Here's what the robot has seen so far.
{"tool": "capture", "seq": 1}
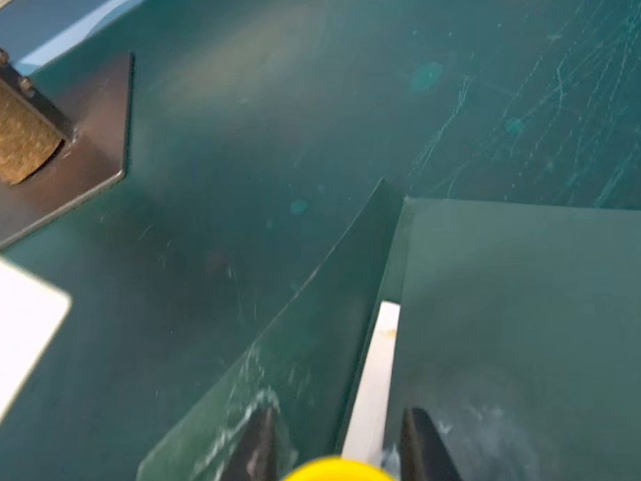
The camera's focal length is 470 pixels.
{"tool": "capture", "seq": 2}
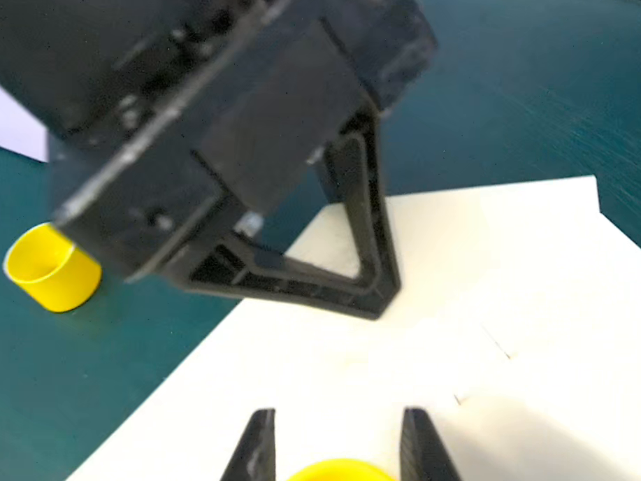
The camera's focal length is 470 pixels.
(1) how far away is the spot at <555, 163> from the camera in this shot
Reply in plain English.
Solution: Along the camera's viewing axis, the spot at <555, 163> is 22.3 centimetres out.
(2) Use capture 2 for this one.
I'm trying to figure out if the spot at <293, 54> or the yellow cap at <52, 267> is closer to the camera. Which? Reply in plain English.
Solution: Out of the spot at <293, 54> and the yellow cap at <52, 267>, closest to the camera is the spot at <293, 54>.
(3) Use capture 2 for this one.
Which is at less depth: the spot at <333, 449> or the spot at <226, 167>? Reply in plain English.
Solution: Depth-wise, of the spot at <333, 449> and the spot at <226, 167>, the nearer is the spot at <226, 167>.
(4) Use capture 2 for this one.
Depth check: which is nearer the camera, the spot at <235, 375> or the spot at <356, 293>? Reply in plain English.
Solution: Of the spot at <235, 375> and the spot at <356, 293>, the camera is closer to the spot at <356, 293>.
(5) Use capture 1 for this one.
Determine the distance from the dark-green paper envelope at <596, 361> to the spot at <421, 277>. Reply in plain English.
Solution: The segment joining the dark-green paper envelope at <596, 361> and the spot at <421, 277> has a length of 6.0 centimetres.
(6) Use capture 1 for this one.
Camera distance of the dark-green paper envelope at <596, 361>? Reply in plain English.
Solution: The dark-green paper envelope at <596, 361> sits 14.4 centimetres from the camera.
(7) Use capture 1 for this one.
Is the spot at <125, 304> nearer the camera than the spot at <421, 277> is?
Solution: no
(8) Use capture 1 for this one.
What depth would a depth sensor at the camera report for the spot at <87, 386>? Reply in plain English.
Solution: The spot at <87, 386> appears at a camera distance of 21.9 centimetres.
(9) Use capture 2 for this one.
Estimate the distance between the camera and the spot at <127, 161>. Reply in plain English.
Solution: The spot at <127, 161> sits 8.9 centimetres from the camera.
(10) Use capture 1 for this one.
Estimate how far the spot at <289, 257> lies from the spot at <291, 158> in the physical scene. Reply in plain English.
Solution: The 3D distance between the spot at <291, 158> and the spot at <289, 257> comes to 5.7 centimetres.
